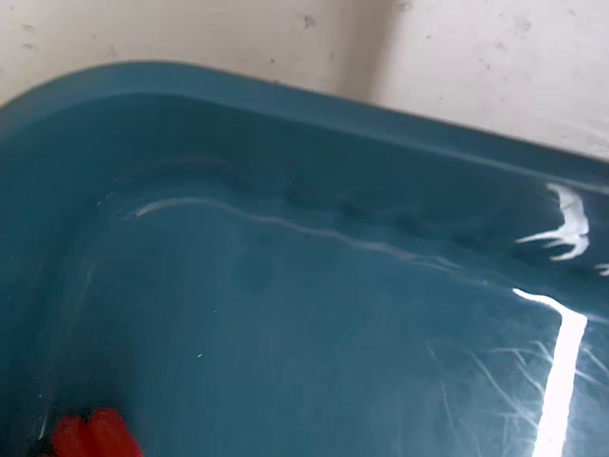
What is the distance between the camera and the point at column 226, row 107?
Around 98 millimetres.
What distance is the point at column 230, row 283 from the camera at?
Around 147 millimetres.
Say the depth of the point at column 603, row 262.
Around 141 millimetres.
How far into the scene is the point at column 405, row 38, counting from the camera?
Around 159 millimetres.
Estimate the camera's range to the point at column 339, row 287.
Around 151 millimetres.
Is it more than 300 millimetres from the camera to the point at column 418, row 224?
No.
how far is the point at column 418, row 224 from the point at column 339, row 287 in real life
Around 27 millimetres.
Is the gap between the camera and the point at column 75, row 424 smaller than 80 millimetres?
No.
